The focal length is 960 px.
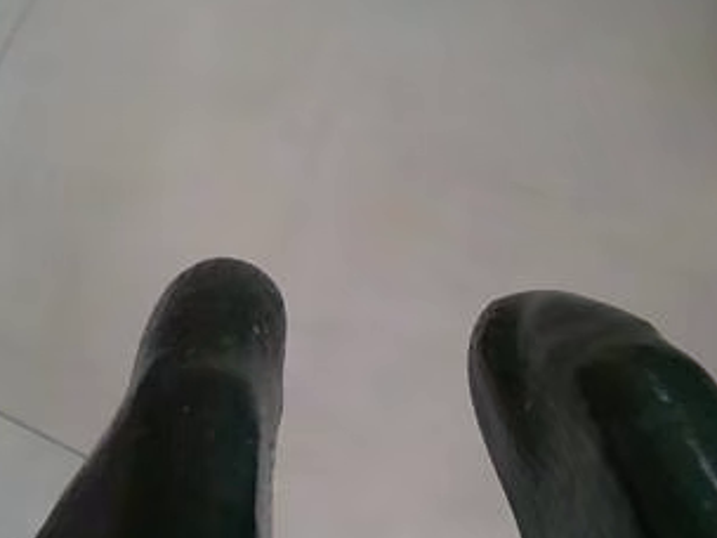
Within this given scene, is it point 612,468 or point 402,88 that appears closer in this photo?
point 612,468

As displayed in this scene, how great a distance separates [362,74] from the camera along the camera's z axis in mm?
682

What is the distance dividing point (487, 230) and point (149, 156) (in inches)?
9.52

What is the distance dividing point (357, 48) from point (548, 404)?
0.628 meters

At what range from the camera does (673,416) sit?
6.9 centimetres

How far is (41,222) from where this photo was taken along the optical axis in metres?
0.665

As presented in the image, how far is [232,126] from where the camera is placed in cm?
67.6

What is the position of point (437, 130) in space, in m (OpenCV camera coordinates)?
(0.054, -0.097, 0.677)

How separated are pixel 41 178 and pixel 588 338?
642 millimetres

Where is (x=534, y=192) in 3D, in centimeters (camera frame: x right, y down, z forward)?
(11.9, -5.3, 67.2)

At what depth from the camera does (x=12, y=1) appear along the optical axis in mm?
688

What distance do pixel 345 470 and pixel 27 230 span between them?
0.281 m

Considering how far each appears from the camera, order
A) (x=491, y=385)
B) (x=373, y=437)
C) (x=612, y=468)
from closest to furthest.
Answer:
(x=612, y=468) → (x=491, y=385) → (x=373, y=437)

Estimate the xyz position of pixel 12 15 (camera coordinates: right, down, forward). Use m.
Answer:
(-0.256, -0.189, 0.686)

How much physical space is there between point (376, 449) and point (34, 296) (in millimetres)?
262

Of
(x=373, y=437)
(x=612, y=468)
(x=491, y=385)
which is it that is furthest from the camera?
(x=373, y=437)

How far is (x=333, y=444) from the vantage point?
2.106 feet

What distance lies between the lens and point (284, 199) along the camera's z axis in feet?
2.192

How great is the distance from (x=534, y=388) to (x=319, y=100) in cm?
61.1

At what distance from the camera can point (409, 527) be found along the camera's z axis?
636mm

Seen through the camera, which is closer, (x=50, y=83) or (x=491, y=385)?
(x=491, y=385)

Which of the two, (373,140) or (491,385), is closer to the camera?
(491,385)

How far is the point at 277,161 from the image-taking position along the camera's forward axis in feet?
2.205
